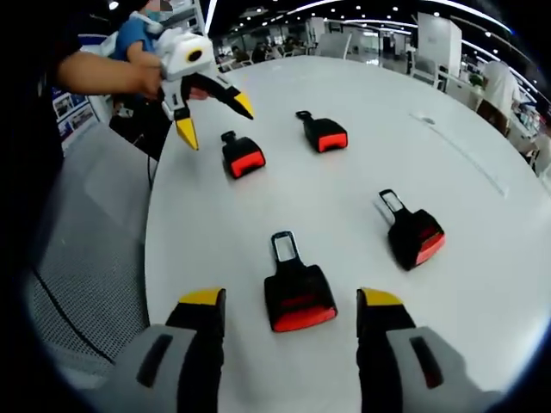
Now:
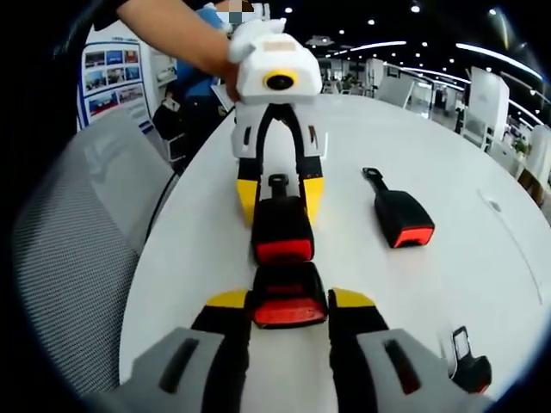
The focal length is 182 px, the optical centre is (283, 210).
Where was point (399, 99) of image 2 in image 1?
[339, 51]
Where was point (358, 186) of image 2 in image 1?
[292, 124]
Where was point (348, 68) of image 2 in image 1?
[287, 31]
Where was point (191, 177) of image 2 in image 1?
[167, 157]
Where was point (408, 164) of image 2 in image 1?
[337, 102]
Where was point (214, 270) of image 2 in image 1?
[203, 199]
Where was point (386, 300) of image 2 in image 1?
[320, 182]
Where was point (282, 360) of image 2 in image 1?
[258, 231]
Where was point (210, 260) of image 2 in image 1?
[198, 195]
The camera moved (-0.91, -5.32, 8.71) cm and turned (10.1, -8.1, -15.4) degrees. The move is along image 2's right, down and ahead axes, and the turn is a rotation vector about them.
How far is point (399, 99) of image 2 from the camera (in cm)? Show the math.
In image 1: (339, 51)
Lens distortion: too large to triangulate
Depth by eye ≈ 101.0 cm
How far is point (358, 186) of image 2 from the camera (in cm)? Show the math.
In image 1: (292, 124)
Lens distortion: too large to triangulate
Depth by eye ≈ 23.5 cm
